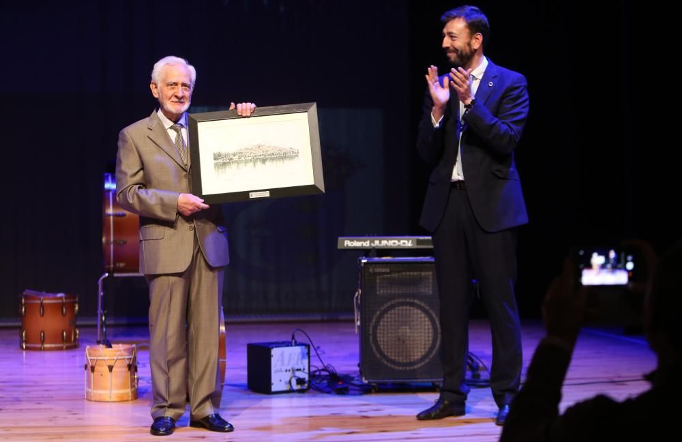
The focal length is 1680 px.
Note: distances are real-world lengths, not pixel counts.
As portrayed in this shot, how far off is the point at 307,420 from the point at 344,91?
8.56 metres

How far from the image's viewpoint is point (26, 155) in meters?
15.0

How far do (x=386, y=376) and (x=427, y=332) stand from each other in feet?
1.08

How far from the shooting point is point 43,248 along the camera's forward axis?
1511 centimetres

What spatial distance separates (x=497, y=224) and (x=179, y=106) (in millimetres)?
1425

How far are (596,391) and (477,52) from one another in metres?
2.16

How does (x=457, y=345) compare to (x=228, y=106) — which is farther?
(x=228, y=106)

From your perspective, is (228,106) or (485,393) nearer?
(485,393)

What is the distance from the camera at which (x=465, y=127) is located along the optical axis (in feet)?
24.1

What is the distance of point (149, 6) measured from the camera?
15.3 meters

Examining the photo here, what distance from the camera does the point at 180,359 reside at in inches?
275

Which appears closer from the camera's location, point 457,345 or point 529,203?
point 457,345

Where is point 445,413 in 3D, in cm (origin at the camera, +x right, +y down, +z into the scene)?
(45, 84, 732)

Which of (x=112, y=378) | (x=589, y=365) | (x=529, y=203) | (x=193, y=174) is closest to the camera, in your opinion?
(x=193, y=174)

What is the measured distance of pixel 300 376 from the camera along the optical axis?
875 cm

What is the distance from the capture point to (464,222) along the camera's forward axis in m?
7.26

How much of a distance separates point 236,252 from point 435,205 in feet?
27.2

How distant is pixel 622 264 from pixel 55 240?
427 inches

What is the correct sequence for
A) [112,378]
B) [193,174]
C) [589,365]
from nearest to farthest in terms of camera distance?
[193,174] < [112,378] < [589,365]

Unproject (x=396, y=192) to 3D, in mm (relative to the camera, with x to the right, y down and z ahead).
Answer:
(522, -272, 15766)

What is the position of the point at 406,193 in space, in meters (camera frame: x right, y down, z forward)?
(0.61, -0.26, 15.78)

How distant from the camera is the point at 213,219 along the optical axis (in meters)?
7.12

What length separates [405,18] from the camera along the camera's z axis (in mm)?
15578
